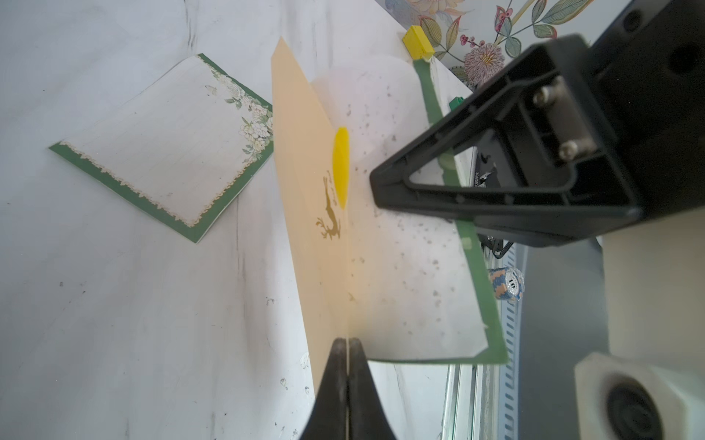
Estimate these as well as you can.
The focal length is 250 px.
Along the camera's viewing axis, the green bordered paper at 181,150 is 241 mm out.
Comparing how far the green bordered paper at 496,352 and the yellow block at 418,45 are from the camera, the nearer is the green bordered paper.
